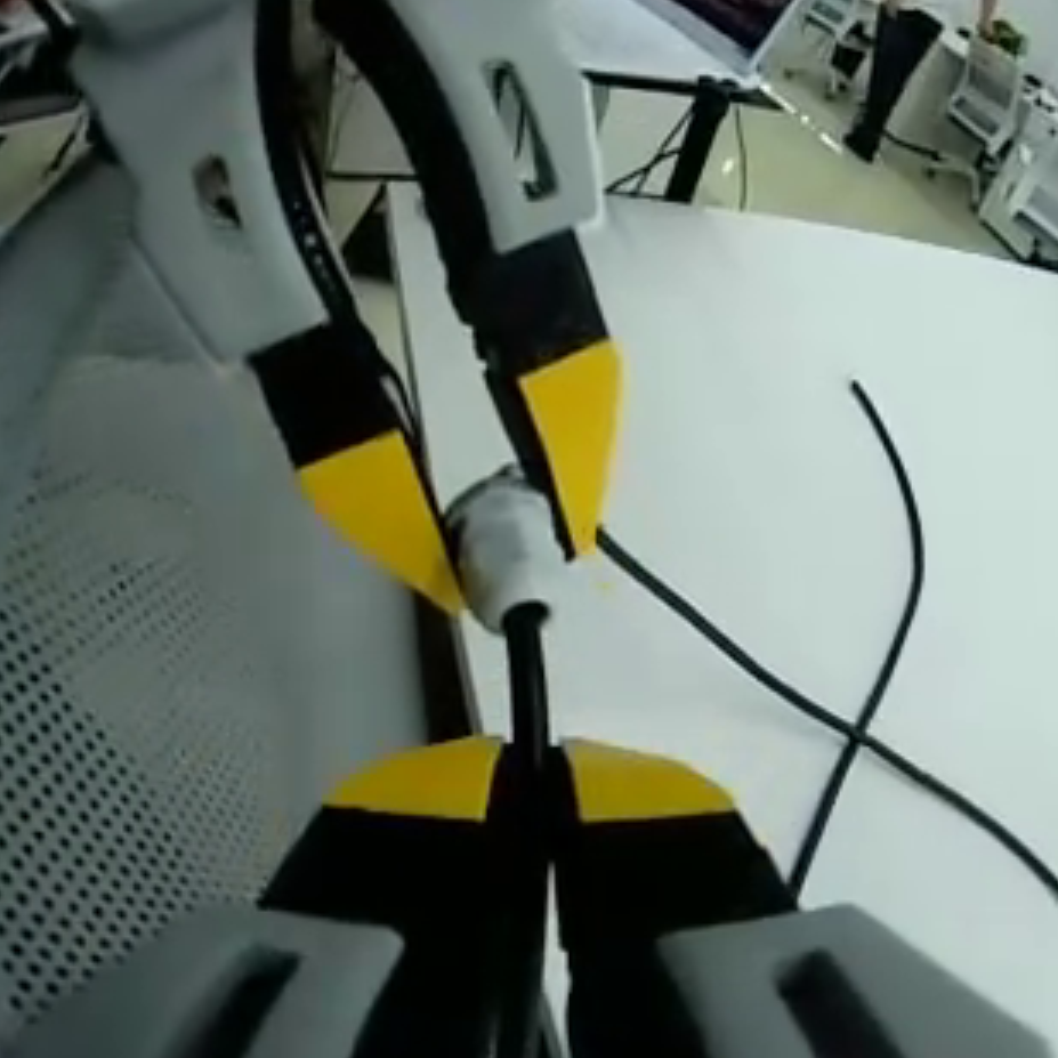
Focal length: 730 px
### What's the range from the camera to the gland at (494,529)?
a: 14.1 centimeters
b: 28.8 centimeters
a

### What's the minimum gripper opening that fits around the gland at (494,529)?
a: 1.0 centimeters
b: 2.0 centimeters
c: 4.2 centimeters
b

